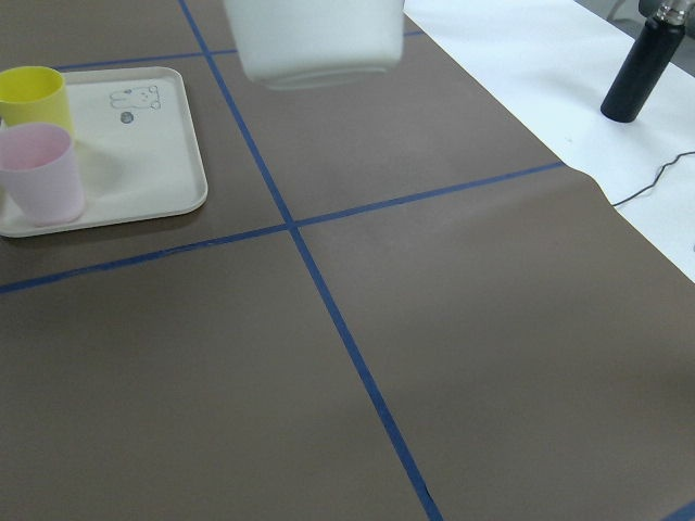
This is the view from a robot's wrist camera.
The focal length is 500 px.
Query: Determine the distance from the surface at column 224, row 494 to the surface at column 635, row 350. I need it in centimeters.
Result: 40.3 centimeters
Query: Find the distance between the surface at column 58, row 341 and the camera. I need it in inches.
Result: 17.2 inches
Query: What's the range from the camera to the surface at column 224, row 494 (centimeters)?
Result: 36.7 centimeters
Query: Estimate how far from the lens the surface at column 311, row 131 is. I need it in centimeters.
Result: 68.2 centimeters
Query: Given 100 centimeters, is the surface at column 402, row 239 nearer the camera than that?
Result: yes
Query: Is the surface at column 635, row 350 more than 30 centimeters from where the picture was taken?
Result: yes
